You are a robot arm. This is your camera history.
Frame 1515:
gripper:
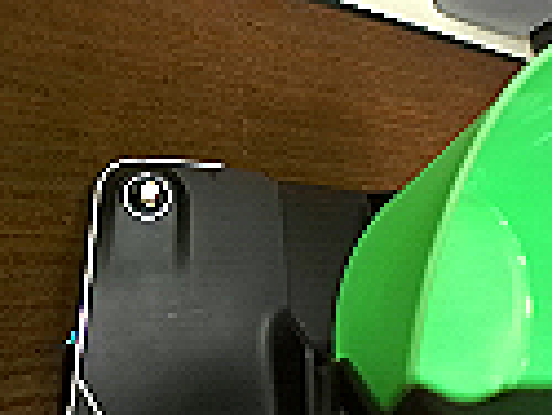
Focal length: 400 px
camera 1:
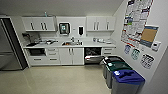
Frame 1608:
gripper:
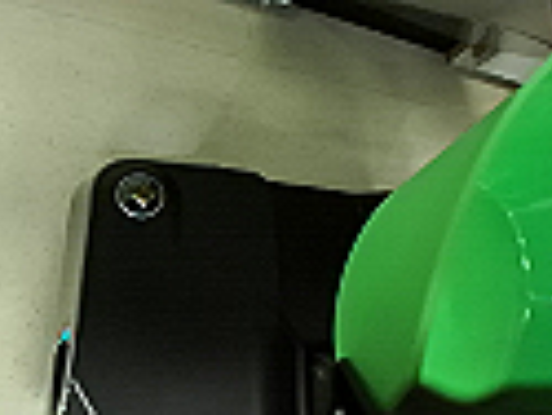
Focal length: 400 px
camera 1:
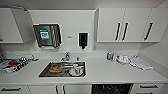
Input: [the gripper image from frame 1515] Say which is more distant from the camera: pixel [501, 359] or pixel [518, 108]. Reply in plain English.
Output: Depth comparison of pixel [501, 359] and pixel [518, 108]: the farther is pixel [501, 359].
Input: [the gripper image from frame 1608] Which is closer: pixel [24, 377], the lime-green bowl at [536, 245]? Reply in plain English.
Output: Looking at pixel [24, 377] and the lime-green bowl at [536, 245], what sits nearer the lens is the lime-green bowl at [536, 245].
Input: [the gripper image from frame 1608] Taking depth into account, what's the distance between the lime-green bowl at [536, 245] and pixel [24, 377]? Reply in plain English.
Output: The lime-green bowl at [536, 245] and pixel [24, 377] are 717 millimeters apart.
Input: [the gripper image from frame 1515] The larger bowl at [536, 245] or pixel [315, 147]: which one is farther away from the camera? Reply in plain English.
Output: Seen from the camera, of the larger bowl at [536, 245] and pixel [315, 147] the further one is pixel [315, 147].
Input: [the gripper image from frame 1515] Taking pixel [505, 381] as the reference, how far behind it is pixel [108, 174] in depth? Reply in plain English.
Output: The extra depth of pixel [108, 174] over pixel [505, 381] is 320 millimeters.
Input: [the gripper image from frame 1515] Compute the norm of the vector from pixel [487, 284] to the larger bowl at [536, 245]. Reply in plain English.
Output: Pixel [487, 284] and the larger bowl at [536, 245] are 28 millimeters apart.
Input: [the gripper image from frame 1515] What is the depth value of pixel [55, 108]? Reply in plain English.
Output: Looking through the camera, pixel [55, 108] is about 657 millimeters away.
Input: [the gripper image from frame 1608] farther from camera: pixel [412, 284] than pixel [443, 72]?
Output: Nope
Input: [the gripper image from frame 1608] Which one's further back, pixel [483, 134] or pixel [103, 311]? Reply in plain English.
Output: When pixel [483, 134] and pixel [103, 311] are compared by camera distance, the farther is pixel [103, 311].
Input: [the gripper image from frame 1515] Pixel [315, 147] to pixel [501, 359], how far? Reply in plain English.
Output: The vector from pixel [315, 147] to pixel [501, 359] has a length of 708 millimeters.
